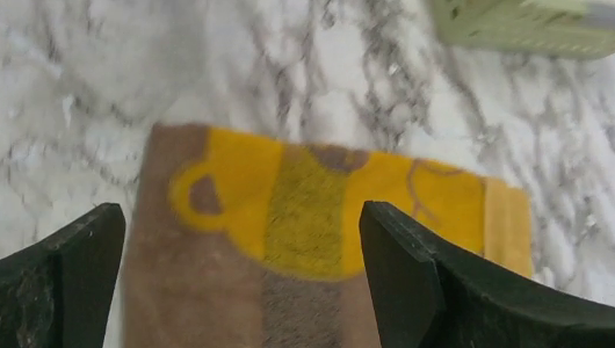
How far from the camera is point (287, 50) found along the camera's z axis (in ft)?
1.085

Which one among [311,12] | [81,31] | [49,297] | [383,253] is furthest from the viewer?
[311,12]

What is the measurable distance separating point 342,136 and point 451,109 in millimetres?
102

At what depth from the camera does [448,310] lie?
8.7 cm

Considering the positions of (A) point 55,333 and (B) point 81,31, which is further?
(B) point 81,31

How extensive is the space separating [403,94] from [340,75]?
0.051 metres

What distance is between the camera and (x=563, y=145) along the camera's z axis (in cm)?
43.1

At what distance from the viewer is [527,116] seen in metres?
0.421

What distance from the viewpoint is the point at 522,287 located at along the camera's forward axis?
87 mm

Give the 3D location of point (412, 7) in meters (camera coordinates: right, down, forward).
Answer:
(0.082, -0.131, 0.397)

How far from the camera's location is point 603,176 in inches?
17.44

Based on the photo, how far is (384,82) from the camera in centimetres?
36.2

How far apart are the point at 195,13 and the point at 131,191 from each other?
0.401 feet

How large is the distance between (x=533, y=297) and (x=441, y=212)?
252mm

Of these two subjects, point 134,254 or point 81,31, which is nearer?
point 134,254

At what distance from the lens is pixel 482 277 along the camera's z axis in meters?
0.091

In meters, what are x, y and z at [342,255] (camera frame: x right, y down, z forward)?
(0.019, 0.046, 0.288)

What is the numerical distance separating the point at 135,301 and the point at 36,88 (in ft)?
0.401

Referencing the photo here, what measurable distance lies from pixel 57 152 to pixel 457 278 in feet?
0.732

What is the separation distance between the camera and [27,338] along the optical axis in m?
0.084

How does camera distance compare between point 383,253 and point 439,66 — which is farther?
point 439,66

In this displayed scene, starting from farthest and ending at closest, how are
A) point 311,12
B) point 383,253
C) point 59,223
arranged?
1. point 311,12
2. point 59,223
3. point 383,253

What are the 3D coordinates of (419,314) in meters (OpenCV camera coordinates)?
(0.022, 0.028, 0.102)
